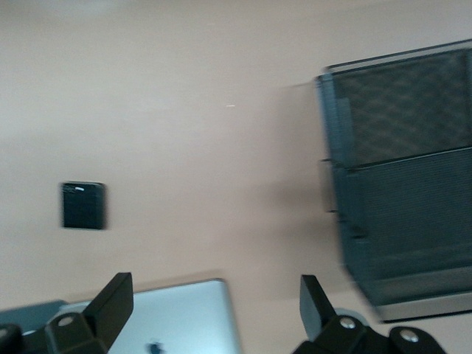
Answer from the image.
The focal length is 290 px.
Input: How much farther forward along the tool axis is the closed silver laptop located at [163, 317] than the fingertips? I need it in cm. Answer in a sentence.
Output: The along-axis distance from the fingertips to the closed silver laptop located at [163, 317] works out to 33.3 centimeters.
Input: how far do I still have to push forward to be even with the small black flip phone located at [82, 205]
I need it in cm. Answer in a sentence.
Output: To be level with the small black flip phone located at [82, 205], the gripper must still advance 33.4 centimeters.
Input: How far should the hand move laterally to line up with the closed silver laptop located at [163, 317]? I need it in cm. Answer in a sentence.
Output: The horizontal offset in the image from the tool tip to the closed silver laptop located at [163, 317] is 12.3 centimeters to the left.
Input: What lateral offset separates the small black flip phone located at [82, 205] from the gripper's fingertips? I need it in cm. Answer in a sentence.
Output: I need to move sideways to line up with the small black flip phone located at [82, 205], and the move is 25.7 centimeters to the left.
